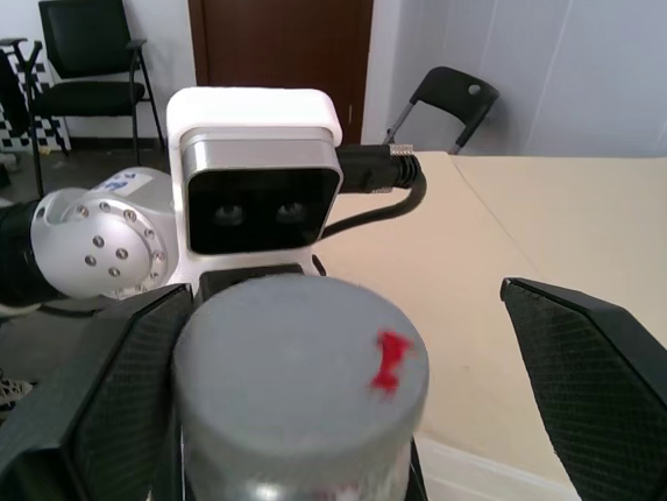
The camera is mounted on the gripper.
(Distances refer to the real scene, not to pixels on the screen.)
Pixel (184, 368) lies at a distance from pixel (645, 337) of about 7.3 centimetres.
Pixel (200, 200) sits 11.8 centimetres from the camera.
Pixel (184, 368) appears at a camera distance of 7.7 centimetres.
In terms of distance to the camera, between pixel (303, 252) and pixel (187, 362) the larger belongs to pixel (303, 252).
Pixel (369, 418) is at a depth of 6.7 centimetres.
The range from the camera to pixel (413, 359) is 7.7 centimetres.
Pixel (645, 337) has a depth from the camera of 7.0 centimetres.
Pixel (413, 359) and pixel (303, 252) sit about 7.9 centimetres from each other.
